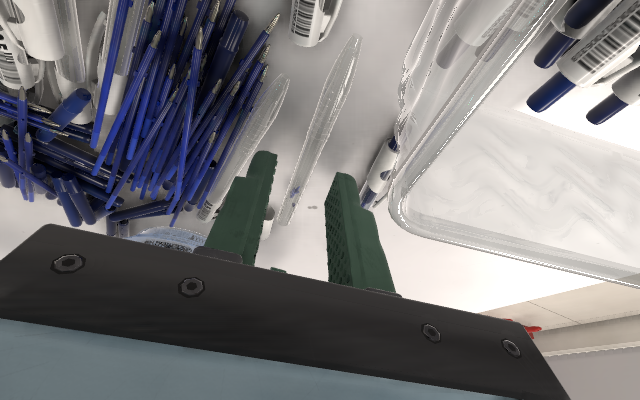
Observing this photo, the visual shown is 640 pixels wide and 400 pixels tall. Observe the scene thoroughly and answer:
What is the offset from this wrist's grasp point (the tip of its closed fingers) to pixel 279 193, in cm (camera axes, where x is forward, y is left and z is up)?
(4.0, 1.7, -0.6)

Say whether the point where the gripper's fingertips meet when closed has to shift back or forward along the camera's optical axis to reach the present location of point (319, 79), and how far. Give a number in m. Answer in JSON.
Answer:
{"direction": "back", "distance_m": 0.025}

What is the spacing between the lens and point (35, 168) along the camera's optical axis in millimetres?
161

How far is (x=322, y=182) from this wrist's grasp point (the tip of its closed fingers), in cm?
2.9

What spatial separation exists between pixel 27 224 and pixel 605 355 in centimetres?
170.1

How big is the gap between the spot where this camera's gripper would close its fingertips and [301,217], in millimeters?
63

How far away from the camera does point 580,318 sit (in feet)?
3.90

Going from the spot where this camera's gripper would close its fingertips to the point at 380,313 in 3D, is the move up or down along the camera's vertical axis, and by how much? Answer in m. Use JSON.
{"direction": "down", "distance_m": 0.035}

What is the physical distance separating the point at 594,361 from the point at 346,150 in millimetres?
1592

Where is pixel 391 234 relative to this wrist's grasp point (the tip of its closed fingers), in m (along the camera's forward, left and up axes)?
(0.065, -0.060, -0.035)

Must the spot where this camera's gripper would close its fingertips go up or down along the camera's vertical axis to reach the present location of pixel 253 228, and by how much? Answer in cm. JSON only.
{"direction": "down", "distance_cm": 1.9}

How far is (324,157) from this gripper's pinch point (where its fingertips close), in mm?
20

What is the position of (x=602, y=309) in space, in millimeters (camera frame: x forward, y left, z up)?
(1101, -1027, -398)

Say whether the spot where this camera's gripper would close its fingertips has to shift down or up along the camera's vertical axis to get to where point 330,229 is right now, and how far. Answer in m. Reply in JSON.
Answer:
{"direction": "down", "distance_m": 0.023}

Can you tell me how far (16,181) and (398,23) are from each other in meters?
0.25

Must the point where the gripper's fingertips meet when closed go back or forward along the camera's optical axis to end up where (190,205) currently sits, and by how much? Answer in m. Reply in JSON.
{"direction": "forward", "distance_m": 0.050}

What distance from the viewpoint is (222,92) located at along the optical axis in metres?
0.13

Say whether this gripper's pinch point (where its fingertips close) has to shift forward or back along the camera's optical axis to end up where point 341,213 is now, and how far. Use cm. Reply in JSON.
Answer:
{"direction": "back", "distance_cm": 3.1}

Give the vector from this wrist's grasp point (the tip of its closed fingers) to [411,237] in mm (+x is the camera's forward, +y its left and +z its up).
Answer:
(65, -74, -37)

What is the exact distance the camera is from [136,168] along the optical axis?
180 millimetres
